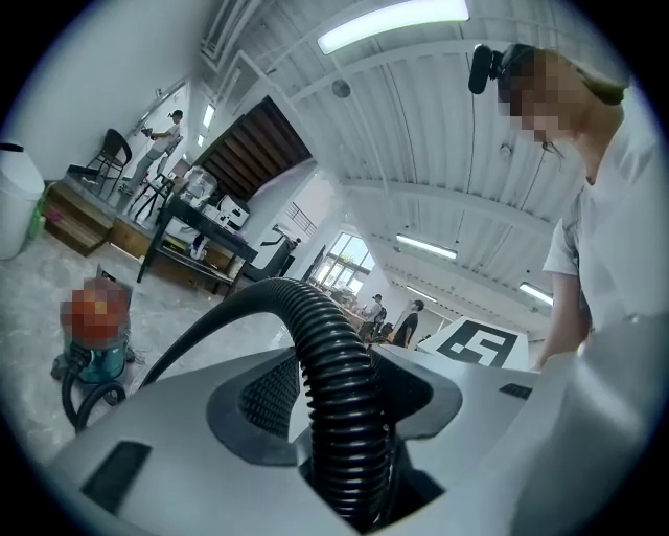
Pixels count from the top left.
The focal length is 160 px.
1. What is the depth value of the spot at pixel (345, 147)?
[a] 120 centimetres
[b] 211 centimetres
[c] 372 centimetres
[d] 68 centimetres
[b]
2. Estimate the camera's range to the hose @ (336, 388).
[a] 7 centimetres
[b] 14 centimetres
[a]
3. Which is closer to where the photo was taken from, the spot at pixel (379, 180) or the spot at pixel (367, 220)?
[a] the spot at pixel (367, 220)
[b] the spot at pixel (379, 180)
[b]
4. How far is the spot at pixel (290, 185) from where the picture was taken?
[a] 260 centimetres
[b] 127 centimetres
[a]
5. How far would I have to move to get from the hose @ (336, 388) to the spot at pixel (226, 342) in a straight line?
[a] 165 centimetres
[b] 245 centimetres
[a]
